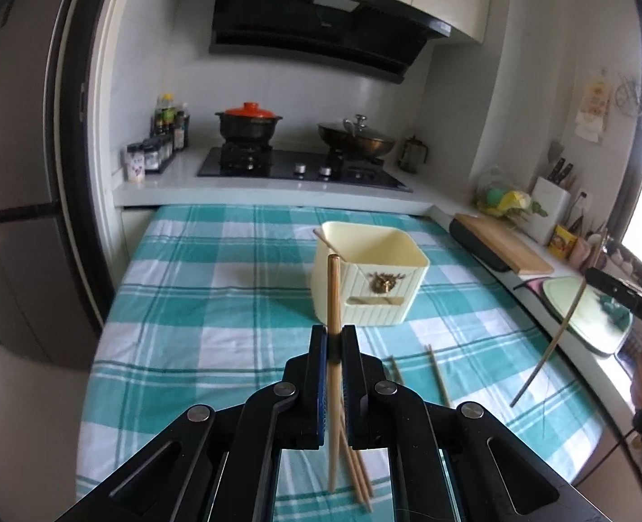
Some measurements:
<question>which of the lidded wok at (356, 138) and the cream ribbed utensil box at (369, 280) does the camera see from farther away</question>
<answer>The more distant is the lidded wok.</answer>
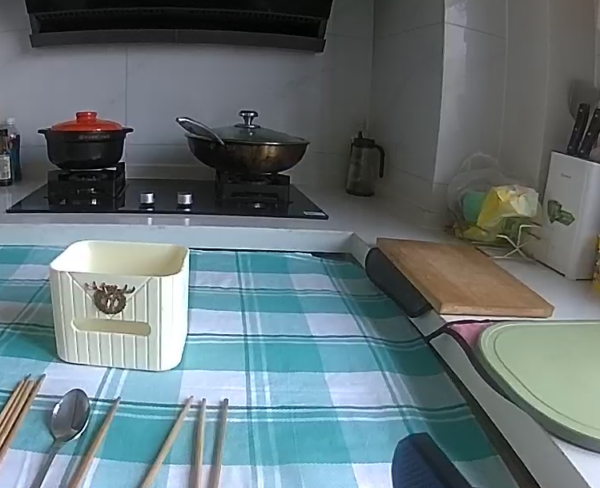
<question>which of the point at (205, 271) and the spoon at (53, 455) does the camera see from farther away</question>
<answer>The more distant is the point at (205, 271).</answer>
